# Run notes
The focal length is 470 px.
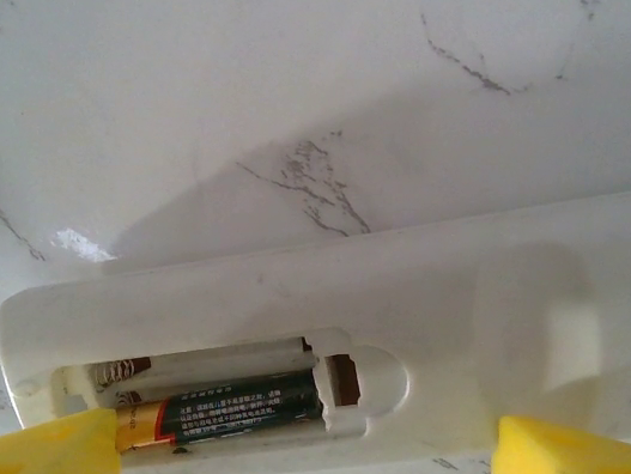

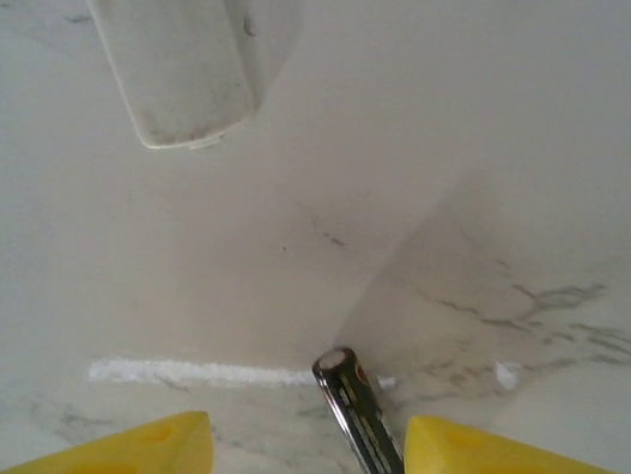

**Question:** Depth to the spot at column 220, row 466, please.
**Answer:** Around 4.6 in.

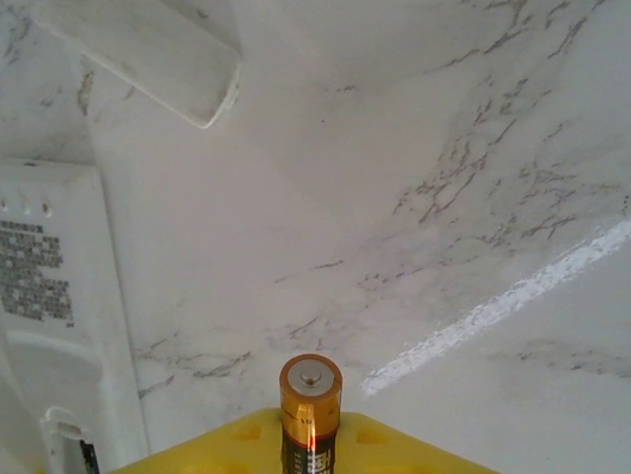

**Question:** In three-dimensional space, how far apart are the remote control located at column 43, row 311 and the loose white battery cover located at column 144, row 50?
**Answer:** I'd say 3.9 in.

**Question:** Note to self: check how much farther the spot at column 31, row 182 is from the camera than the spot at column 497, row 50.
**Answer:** Just about 1.2 in.

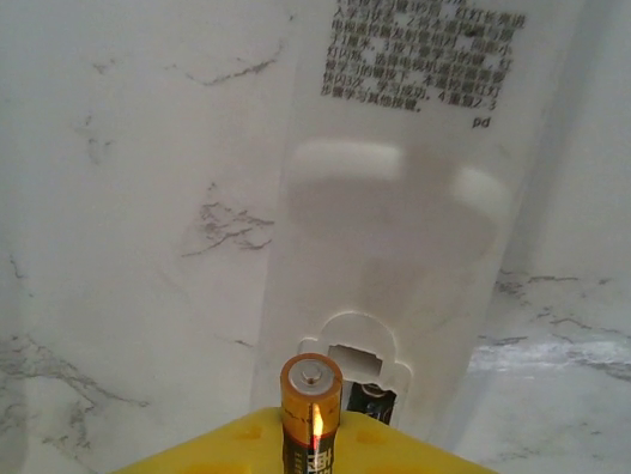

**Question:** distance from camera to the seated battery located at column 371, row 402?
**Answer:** I'd say 4.2 in.

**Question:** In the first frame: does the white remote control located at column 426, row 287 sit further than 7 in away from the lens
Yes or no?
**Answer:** no

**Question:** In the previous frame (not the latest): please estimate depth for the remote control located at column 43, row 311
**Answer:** Maybe 6.6 in.

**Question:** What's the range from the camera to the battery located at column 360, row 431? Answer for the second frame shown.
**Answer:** The depth is 4.0 in.

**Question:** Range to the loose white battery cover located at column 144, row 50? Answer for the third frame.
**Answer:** 5.3 in or so.

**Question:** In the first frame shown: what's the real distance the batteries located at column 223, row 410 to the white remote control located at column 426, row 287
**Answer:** They're about 1.9 in apart.

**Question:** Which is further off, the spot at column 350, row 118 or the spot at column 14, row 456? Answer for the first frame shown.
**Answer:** It would be the spot at column 350, row 118.

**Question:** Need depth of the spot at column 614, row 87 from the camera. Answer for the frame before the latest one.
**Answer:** Roughly 4.6 in from the viewpoint.

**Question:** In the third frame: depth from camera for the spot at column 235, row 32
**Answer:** Roughly 5.2 in from the viewpoint.

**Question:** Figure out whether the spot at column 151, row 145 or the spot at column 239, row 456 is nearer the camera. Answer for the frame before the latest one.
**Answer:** The spot at column 239, row 456 is the nearer one.

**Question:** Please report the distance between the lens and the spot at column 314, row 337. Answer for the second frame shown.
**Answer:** 4.2 in from the camera.

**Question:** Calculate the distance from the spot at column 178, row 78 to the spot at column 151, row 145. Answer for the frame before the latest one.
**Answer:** Around 1.0 in, point to point.

